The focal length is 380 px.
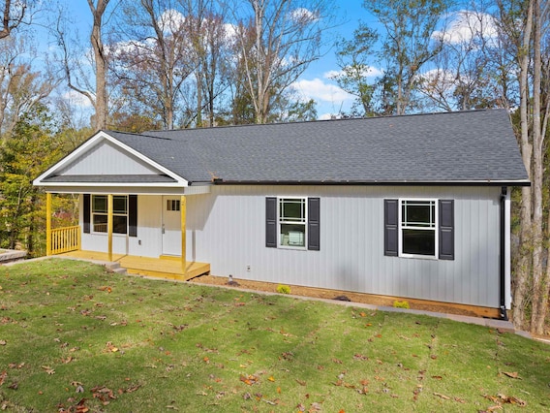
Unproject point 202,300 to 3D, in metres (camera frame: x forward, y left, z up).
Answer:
(7.85, 1.51, -1.96)

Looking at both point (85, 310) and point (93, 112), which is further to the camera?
point (93, 112)

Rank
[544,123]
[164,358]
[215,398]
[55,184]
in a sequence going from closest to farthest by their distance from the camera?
1. [215,398]
2. [164,358]
3. [55,184]
4. [544,123]

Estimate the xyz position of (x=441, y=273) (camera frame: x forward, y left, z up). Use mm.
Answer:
(8973, -3904, -1585)

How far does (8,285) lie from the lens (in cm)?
785

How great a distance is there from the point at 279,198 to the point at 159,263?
4346 mm

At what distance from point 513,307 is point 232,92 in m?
23.7

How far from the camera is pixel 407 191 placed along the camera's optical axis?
9244mm

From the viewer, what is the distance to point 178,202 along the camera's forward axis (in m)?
12.3

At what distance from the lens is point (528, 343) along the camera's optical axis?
6064 millimetres

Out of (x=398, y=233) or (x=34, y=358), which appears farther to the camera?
(x=398, y=233)

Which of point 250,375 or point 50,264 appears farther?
point 50,264

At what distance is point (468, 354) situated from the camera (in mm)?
5493

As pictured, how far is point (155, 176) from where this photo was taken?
10.8 m

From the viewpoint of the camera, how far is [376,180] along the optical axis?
9.37 m

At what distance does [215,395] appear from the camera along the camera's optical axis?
414cm

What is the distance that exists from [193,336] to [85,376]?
1.72 m

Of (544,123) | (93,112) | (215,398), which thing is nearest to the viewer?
(215,398)

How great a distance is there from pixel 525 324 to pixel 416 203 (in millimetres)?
8219

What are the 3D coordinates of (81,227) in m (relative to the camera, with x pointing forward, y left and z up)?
(13.62, 7.09, -0.76)

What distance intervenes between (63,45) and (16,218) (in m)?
12.4

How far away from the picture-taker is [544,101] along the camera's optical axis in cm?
1667

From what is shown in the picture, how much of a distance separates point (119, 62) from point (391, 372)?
27.2 metres
